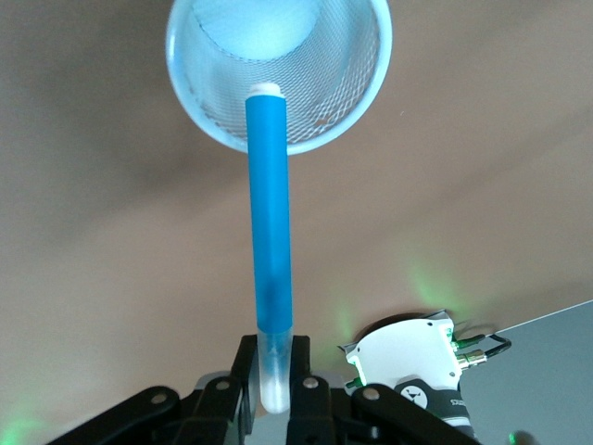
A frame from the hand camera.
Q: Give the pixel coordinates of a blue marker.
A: <270, 223>
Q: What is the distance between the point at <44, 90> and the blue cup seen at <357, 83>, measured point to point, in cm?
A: 19.8 centimetres
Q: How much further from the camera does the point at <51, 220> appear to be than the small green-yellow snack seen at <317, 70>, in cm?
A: small green-yellow snack not found
